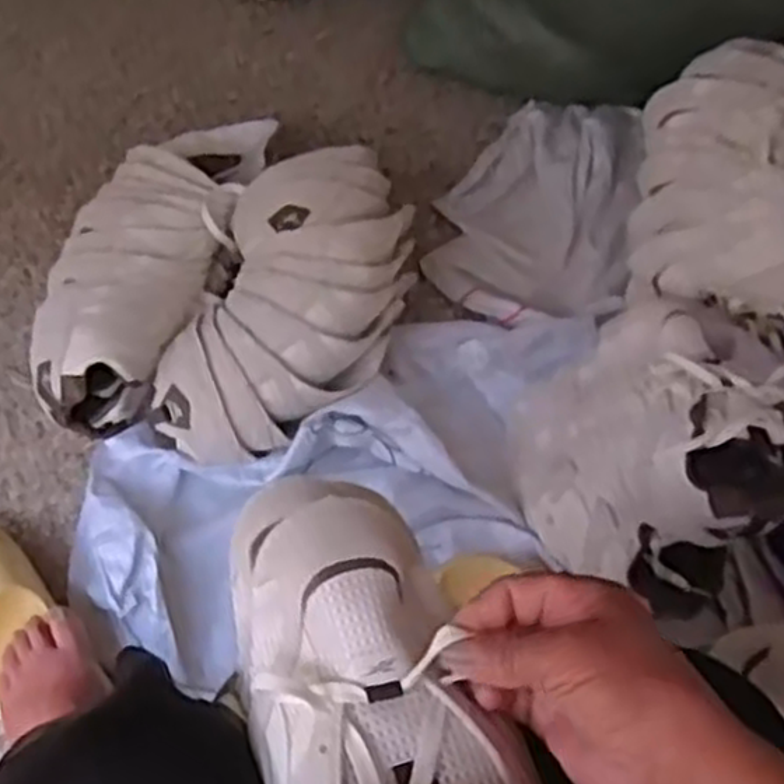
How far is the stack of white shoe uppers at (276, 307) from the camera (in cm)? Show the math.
Edge pixels: (364, 146), (212, 463)
Real size ~ 34.7 cm
Size in the image = sqrt((364 - 212)**2 + (463 - 146)**2) = 352 px
Focal length ~ 1000 px
Distance from the camera = focal length * real size / size in the image = 1000 * 34.7 / 352 = 98.6 cm
